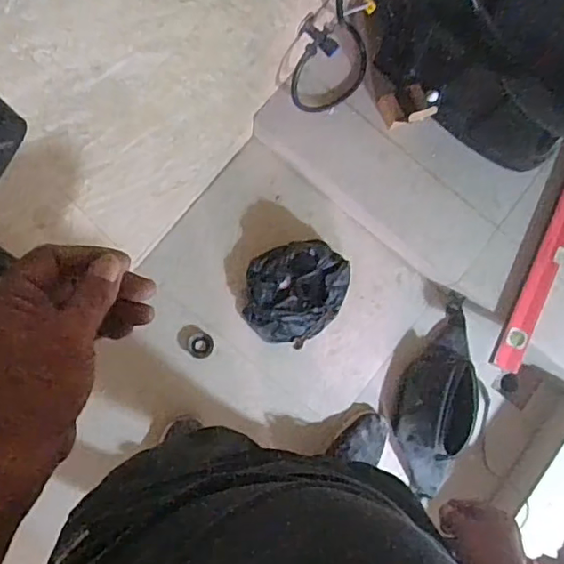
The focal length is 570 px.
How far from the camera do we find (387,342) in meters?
1.364

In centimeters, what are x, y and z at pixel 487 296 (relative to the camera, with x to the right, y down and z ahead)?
(46.4, 3.3, 130.1)

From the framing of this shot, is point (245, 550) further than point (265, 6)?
No

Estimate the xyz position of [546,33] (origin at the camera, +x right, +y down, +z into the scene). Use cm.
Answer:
(53.1, -49.9, 115.3)

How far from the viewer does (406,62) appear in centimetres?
126.0

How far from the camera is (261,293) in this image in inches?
52.30

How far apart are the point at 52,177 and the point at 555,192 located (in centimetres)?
109.3

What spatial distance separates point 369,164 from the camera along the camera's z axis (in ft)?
4.306

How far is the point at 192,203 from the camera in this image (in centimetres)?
134.9

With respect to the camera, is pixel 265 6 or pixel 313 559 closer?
pixel 313 559

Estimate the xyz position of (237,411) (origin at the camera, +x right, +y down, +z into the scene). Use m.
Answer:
(-0.100, 0.295, 1.308)

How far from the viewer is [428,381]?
1329mm

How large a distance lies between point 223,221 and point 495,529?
36.97 inches

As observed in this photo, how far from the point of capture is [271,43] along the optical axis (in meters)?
1.079

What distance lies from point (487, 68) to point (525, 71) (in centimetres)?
8.0

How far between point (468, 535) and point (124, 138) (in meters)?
0.656

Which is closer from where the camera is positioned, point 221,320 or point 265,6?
point 265,6

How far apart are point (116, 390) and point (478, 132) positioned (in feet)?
3.313

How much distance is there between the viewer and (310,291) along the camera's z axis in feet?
4.368

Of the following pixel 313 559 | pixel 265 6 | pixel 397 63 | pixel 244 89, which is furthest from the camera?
pixel 397 63

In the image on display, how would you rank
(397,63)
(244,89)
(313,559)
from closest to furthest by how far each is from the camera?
(313,559), (244,89), (397,63)

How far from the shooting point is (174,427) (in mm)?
1279

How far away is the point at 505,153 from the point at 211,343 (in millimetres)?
810
